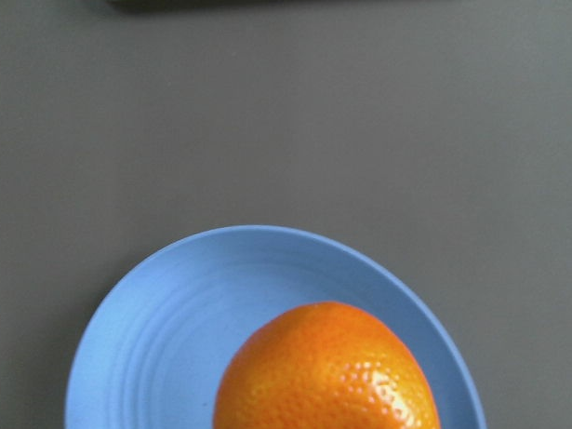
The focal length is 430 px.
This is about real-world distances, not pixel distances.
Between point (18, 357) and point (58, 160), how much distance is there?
0.451ft

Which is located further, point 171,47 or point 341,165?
point 171,47

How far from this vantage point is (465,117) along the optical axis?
24.1 cm

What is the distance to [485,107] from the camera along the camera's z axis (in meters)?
0.239

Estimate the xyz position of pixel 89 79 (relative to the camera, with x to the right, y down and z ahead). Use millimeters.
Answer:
(-132, -91, 289)

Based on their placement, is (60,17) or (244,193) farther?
(60,17)

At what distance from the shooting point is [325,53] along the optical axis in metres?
0.258

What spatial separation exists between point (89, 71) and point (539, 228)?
0.964ft

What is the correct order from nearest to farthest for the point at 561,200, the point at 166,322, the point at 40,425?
1. the point at 561,200
2. the point at 166,322
3. the point at 40,425

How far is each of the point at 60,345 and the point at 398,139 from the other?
25.5 cm

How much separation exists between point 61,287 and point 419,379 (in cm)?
24.6

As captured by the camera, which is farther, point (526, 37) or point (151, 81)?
point (151, 81)

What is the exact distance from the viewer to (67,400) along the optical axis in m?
0.257

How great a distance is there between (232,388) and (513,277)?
171 millimetres

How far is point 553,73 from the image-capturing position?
232 millimetres

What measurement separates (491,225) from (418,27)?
120mm

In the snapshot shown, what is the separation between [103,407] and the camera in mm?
262

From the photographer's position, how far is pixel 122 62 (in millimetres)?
284

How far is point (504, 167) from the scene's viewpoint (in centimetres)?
23.6

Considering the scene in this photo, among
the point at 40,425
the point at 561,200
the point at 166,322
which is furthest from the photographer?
the point at 40,425

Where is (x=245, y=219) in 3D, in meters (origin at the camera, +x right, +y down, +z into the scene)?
(-0.025, 0.003, 0.265)

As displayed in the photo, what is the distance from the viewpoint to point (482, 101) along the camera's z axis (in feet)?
0.785

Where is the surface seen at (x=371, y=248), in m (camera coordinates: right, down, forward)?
(0.049, 0.019, 0.248)
